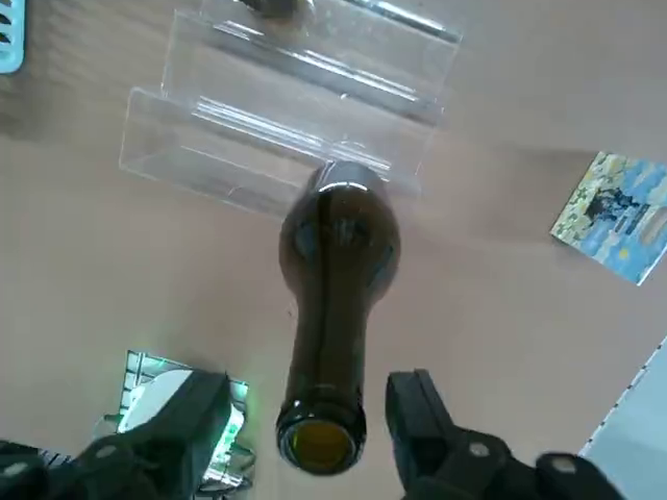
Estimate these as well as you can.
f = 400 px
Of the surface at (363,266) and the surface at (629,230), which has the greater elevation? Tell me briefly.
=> The surface at (363,266) is higher.
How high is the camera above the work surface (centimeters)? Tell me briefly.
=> The camera is at 53.4 cm.
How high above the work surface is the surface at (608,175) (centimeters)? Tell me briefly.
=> It's 3.7 cm up.
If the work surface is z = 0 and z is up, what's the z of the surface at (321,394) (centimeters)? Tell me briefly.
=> Its height is 42.8 cm.
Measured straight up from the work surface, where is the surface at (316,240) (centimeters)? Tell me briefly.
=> It's 31.8 cm up.
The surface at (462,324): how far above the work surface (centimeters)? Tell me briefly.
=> It's 0.0 cm up.
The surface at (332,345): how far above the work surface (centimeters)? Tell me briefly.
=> Its height is 39.8 cm.
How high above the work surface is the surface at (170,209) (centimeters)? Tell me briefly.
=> It's 0.0 cm up.
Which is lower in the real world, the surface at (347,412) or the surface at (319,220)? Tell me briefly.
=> The surface at (319,220) is lower.
